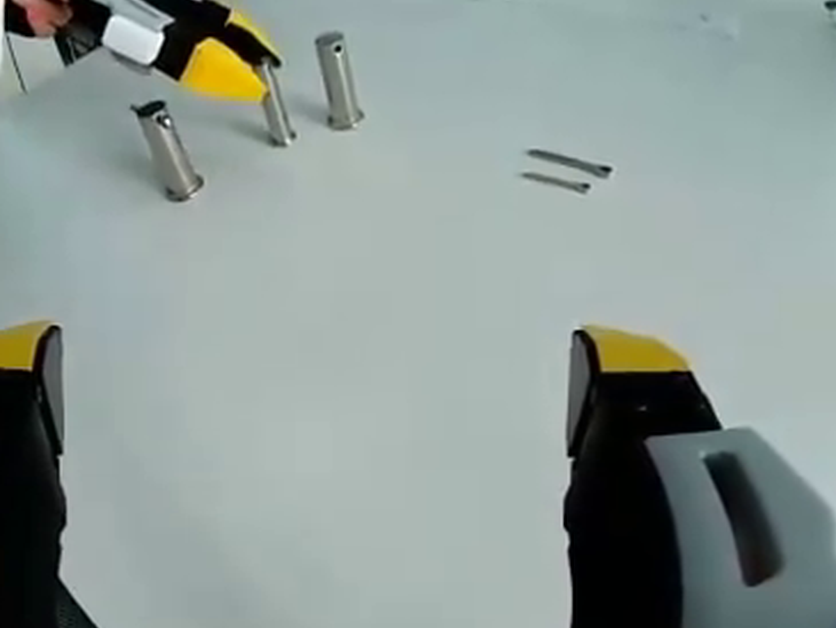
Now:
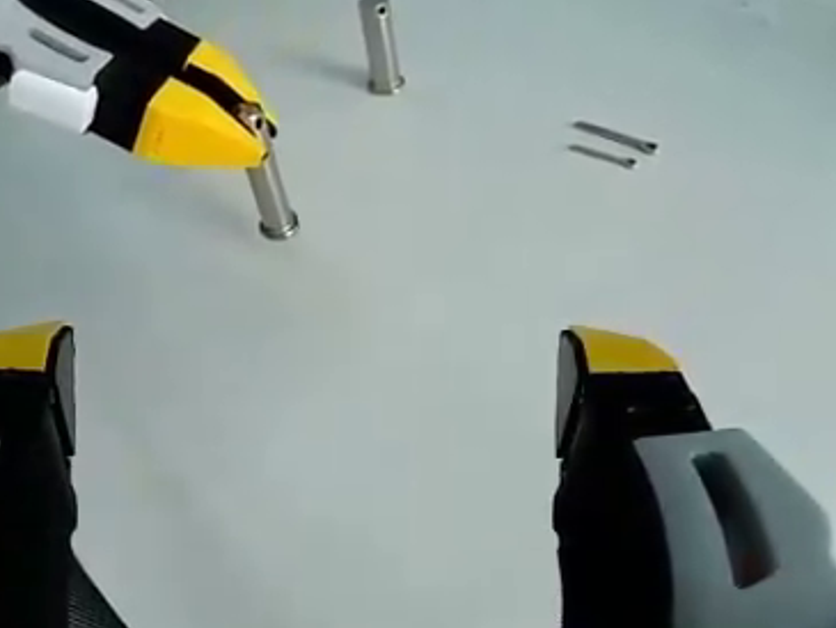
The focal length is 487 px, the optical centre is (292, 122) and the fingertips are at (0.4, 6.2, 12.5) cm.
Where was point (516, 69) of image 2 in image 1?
[474, 99]
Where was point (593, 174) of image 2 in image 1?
[549, 200]
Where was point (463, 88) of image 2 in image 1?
[421, 120]
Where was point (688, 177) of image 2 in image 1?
[644, 198]
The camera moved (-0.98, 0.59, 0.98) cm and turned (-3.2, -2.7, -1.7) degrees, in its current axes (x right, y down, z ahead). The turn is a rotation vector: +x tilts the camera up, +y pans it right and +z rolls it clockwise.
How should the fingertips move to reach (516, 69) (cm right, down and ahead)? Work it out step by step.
Match in image 1: (474, 99)
Lens distortion: too large to triangulate
Depth ≈ 31.3 cm
Right of the camera ≈ 15.6 cm
Down from the camera ≈ -3.7 cm
Offset = (right, down, depth) − fingertips = (15.6, -3.7, 31.3) − (0.4, 6.2, 12.5) = (15.2, -9.9, 18.8) cm
Between the fingers? no
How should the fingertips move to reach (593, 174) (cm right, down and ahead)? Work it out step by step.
Match in image 1: (549, 200)
Lens distortion: too large to triangulate
Depth ≈ 21.8 cm
Right of the camera ≈ 15.7 cm
Down from the camera ≈ 2.7 cm
Offset = (right, down, depth) − fingertips = (15.7, 2.7, 21.8) − (0.4, 6.2, 12.5) = (15.3, -3.5, 9.3) cm
Between the fingers? no
